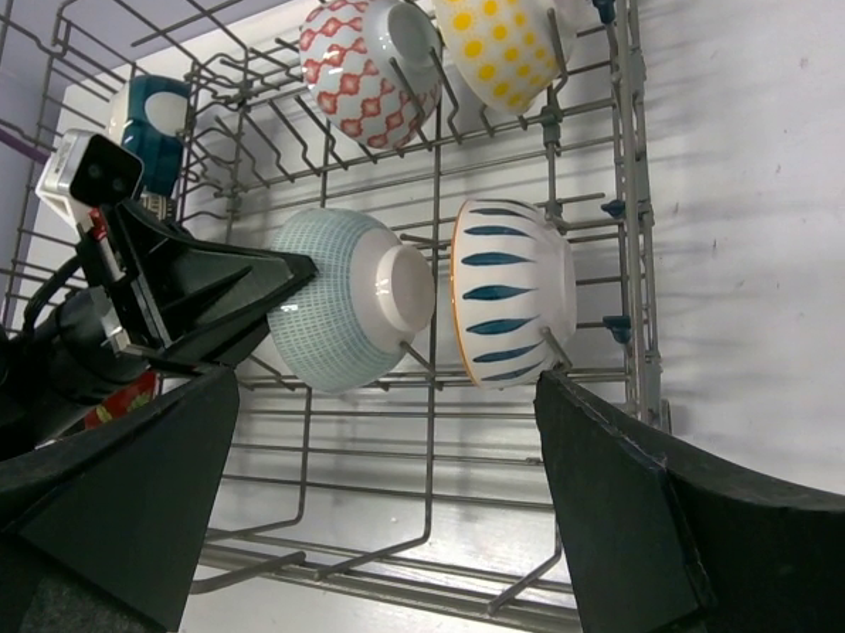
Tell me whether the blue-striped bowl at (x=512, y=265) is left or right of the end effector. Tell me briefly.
The blue-striped bowl at (x=512, y=265)? right.

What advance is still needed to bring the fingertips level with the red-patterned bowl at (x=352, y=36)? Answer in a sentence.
That'd be 29.6 cm.

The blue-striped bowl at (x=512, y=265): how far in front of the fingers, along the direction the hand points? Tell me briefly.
11.6 cm more.

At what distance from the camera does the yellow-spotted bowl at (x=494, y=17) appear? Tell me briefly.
Roughly 31.6 cm.

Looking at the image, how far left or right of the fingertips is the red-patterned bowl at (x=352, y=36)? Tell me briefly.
Close to 3.1 cm to the left.

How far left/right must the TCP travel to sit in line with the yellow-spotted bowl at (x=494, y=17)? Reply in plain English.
5.5 cm to the right to line up with the yellow-spotted bowl at (x=494, y=17).

